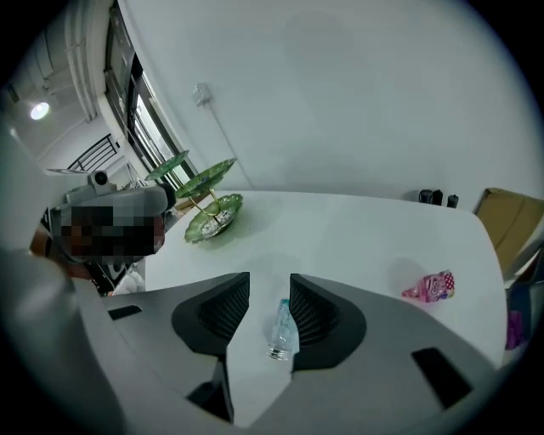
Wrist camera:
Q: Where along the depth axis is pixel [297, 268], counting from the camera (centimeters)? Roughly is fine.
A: Looks like 22 cm.
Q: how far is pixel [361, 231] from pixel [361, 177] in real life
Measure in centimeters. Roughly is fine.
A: Close to 27 cm.
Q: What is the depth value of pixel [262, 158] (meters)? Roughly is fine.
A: Roughly 0.54 m from the viewpoint.
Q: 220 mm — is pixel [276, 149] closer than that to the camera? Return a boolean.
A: false
